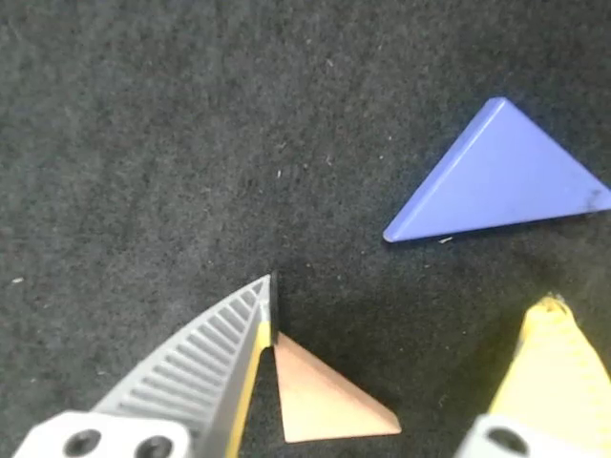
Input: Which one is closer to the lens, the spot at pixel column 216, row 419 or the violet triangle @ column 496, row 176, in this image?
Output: the spot at pixel column 216, row 419
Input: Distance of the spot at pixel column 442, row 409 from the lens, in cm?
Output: 13.0 centimeters
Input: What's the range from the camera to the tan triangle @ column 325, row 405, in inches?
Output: 4.6 inches
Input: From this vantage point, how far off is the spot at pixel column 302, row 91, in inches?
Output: 4.4 inches
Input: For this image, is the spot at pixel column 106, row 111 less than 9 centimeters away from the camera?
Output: nope
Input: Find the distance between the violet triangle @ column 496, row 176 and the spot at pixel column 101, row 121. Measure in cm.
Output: 10.1 centimeters
